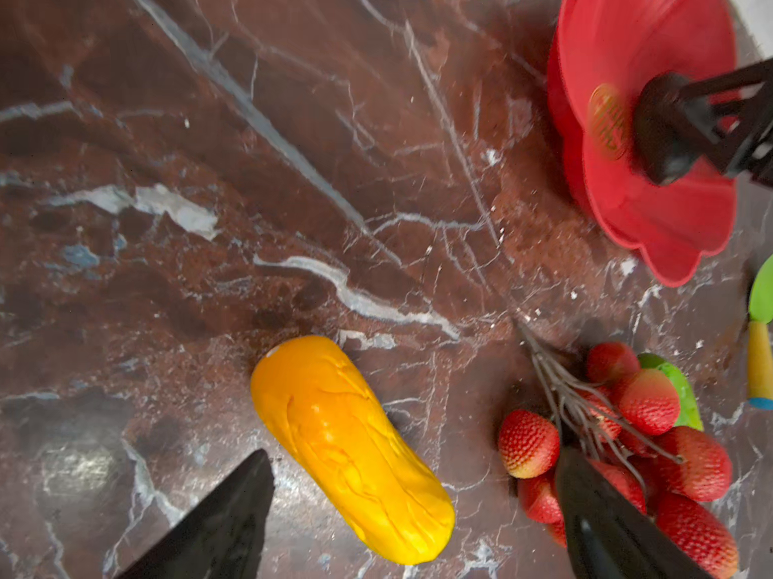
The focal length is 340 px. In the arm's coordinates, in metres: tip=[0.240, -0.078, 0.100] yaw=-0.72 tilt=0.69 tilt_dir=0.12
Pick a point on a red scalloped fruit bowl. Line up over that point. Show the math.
Red scalloped fruit bowl: at (641, 27)
Spot straight below the gripper: (345, 409)
Error right in the picture ≈ 0.267 m
Error up in the picture ≈ 0.257 m
Picture right, in the arm's axes = (cos(yaw), sin(yaw)) = (cos(-0.72), sin(-0.72)) = (0.752, -0.659)
Picture up, in the arm's axes = (-sin(yaw), cos(yaw)) = (0.659, 0.752)
Move = error right × picture right + error up × picture up = 0.267 × (0.752, -0.659) + 0.257 × (0.659, 0.752) = (0.370, 0.017) m
Goal = tip + move = (0.240, -0.078) + (0.370, 0.017) = (0.610, -0.061) m
Length of the move = √(0.370² + 0.017²) = 0.370 m
Already lined up (within 0.02 m)? 0.370 ≥ 0.02, so no
